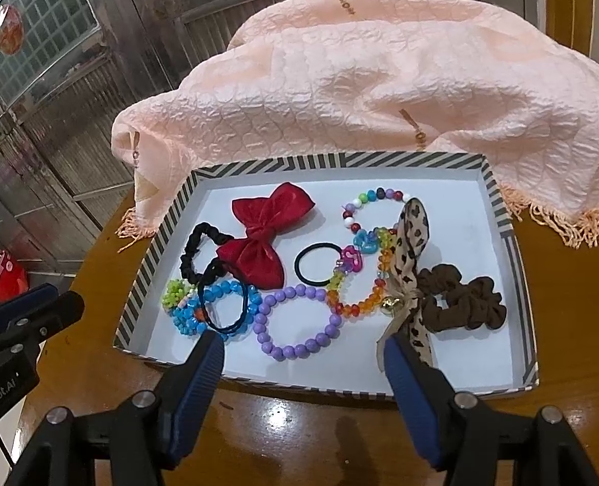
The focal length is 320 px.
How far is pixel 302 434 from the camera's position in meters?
0.192

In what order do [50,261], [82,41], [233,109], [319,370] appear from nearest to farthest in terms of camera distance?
1. [319,370]
2. [233,109]
3. [82,41]
4. [50,261]

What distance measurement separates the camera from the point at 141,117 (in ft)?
1.248

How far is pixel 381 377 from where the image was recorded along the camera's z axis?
20.3 centimetres

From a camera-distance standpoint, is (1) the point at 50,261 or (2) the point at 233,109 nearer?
(2) the point at 233,109

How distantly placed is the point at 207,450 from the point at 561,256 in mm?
353

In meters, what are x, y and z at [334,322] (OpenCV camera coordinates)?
(0.026, 0.060, 0.232)

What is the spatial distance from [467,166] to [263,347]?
0.853 ft

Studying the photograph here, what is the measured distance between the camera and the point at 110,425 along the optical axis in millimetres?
62

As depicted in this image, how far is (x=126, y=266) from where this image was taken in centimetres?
34.9

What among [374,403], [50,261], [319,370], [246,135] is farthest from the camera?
[50,261]

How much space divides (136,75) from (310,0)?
0.475 meters

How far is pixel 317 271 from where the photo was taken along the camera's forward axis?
272 millimetres

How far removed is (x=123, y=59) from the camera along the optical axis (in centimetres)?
58.7

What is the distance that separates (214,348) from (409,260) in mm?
165

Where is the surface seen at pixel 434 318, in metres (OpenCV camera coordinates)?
(0.093, 0.052, 0.197)

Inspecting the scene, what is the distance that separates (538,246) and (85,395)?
477mm

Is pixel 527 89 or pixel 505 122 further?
pixel 505 122

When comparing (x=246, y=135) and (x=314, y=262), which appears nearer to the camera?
(x=314, y=262)

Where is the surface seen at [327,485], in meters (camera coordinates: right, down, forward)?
(0.018, 0.161, 0.164)

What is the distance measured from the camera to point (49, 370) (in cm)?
27.2

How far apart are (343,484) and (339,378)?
0.259ft

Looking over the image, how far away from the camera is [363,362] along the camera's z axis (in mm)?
213
